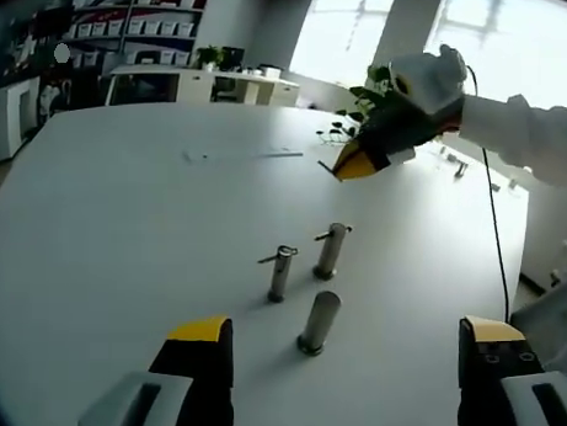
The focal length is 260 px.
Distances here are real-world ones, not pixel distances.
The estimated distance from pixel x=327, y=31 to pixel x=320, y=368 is 419.7 centimeters.
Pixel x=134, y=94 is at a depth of 371.4 centimeters.
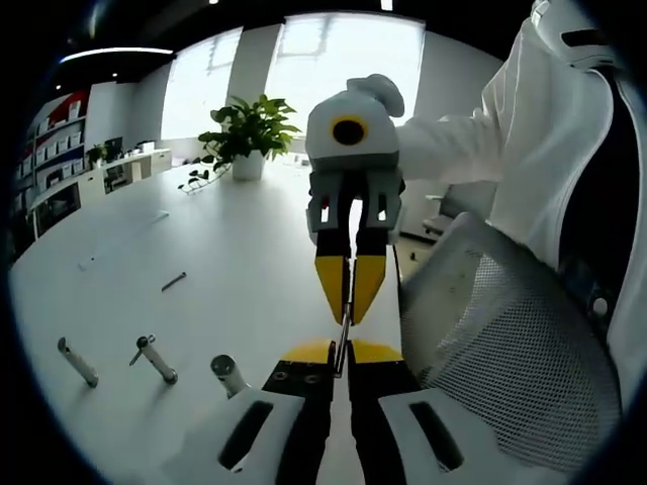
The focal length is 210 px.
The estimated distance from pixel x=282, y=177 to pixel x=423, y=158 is 77.5 centimeters.
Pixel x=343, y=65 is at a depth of 180.9 centimeters.
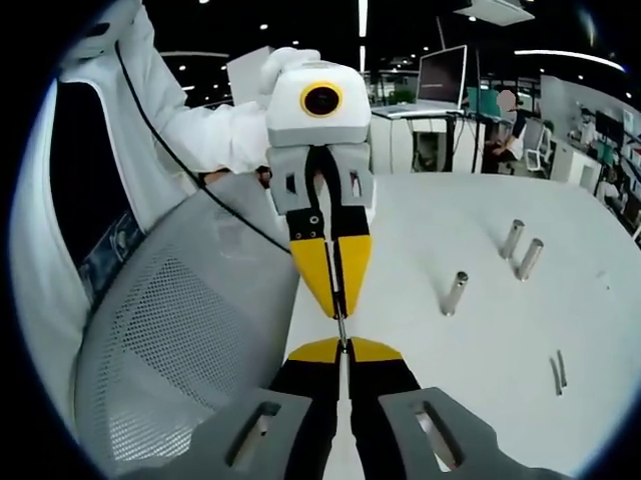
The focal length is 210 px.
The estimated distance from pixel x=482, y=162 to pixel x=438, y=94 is 163.2 centimeters.
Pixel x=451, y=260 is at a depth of 27.6 centimeters.
